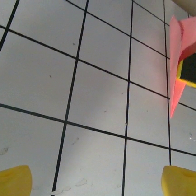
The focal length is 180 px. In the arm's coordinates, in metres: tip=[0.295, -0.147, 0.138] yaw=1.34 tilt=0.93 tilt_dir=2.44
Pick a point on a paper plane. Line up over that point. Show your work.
Paper plane: at (184, 32)
Spot straight below the gripper: (35, 172)
Gap right in the image ≈ 0.222 m
Gap up in the image ≈ 0.241 m
Image right, in the arm's axes = (cos(yaw), sin(yaw)) = (cos(1.34), sin(1.34)) = (0.229, 0.973)
Image up, in the arm's axes = (-sin(yaw), cos(yaw)) = (-0.973, 0.229)
Move = gap right × image right + gap up × image up = 0.222 × (0.229, 0.973) + 0.241 × (-0.973, 0.229) = (-0.184, 0.271) m
Goal = tip + move = (0.295, -0.147) + (-0.184, 0.271) = (0.111, 0.124) m
Length of the move = √((-0.184)² + 0.271²) = 0.328 m
Lined up to begin with (within 0.02 m)? 0.328 ≥ 0.02, so no
